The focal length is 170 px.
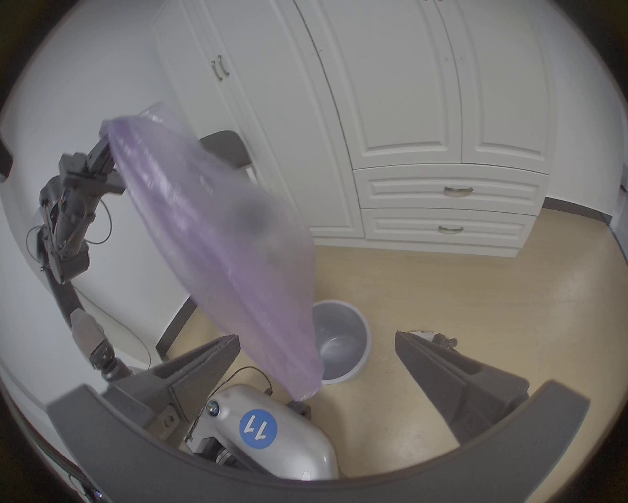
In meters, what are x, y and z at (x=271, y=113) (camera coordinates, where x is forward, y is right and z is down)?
(0.551, -0.169, -0.551)

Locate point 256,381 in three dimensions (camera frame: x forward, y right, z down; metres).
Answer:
(0.571, -0.235, 0.533)

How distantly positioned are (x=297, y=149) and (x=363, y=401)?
37.96 inches

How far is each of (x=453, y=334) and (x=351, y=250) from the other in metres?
0.645

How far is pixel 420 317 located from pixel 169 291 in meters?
1.359

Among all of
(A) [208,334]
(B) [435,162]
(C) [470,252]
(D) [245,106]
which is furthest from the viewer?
(A) [208,334]

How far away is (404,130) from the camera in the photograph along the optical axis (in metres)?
0.439

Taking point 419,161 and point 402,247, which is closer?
point 419,161

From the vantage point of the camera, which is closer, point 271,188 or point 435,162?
point 435,162

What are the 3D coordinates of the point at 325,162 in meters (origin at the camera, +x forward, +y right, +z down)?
(0.639, 0.049, -0.363)

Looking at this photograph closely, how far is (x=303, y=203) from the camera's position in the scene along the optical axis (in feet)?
2.788

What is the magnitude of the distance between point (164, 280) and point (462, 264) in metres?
1.640

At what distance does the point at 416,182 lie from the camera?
545 millimetres

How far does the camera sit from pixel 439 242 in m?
0.687

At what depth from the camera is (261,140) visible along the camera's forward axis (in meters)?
0.657

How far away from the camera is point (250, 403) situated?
31.7 cm

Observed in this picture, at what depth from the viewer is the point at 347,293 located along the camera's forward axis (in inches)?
29.72

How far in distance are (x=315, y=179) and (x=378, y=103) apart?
395 millimetres

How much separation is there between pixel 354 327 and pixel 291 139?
741 mm

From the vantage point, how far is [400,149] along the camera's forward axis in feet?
1.605

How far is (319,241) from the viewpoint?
3.383ft

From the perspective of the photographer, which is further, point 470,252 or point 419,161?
point 470,252

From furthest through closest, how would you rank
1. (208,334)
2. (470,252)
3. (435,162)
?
(208,334)
(470,252)
(435,162)
